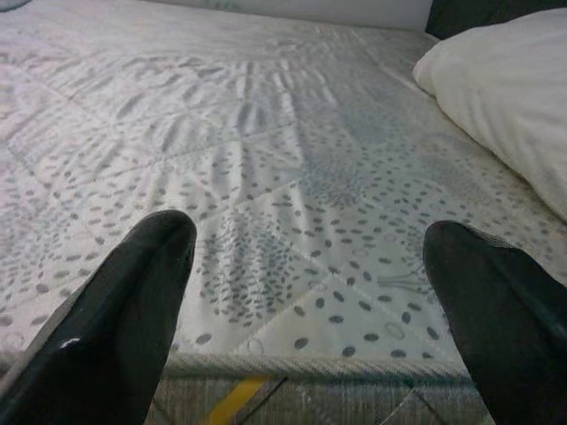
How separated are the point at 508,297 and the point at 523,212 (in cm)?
34.0

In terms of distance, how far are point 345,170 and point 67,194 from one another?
9.72 inches

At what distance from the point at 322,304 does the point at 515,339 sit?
15.7 cm

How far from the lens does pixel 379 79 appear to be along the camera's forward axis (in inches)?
28.50

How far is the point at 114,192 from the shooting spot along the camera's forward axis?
0.958 feet

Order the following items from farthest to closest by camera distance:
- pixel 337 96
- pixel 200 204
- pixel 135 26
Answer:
pixel 135 26 > pixel 337 96 > pixel 200 204

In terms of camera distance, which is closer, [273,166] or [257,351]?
[257,351]

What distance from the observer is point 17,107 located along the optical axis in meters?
0.407

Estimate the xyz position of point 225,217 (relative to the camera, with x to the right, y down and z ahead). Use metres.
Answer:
(-0.049, 0.005, 0.280)

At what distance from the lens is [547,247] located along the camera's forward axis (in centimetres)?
30.4

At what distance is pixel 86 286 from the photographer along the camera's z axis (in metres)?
0.066

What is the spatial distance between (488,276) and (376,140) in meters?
0.393

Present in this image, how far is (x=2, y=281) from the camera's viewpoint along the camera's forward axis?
20.9 cm

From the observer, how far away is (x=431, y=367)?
19.4cm

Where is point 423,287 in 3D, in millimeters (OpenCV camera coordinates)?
(90, 51, 241)

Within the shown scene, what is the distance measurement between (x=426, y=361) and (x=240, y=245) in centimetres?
13.6

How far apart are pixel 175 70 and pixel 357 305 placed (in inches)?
20.43

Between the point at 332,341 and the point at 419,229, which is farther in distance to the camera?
the point at 419,229

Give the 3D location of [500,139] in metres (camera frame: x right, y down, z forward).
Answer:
(0.249, -0.083, 0.428)

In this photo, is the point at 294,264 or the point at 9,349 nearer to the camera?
the point at 9,349

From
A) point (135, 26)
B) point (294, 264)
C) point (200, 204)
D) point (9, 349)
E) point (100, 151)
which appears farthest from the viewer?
point (135, 26)

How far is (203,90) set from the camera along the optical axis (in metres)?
0.524

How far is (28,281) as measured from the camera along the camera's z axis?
8.30 inches
